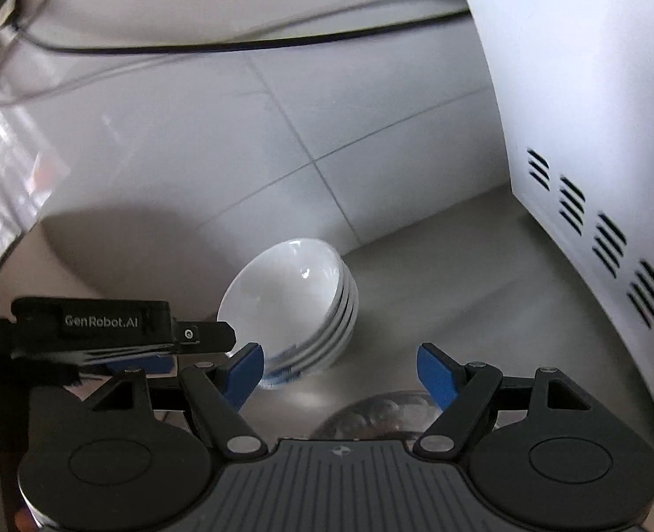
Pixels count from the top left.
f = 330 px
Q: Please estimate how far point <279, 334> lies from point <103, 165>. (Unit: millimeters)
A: They're about 222 mm apart.
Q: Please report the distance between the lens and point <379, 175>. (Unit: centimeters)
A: Somewhere near 28.2 cm.
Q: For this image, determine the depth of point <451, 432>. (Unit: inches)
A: Estimated at 2.3 in.
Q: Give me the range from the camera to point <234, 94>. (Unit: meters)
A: Close to 0.218 m.
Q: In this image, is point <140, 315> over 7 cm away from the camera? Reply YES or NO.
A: YES
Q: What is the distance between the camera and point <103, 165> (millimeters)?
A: Estimated at 233 mm.
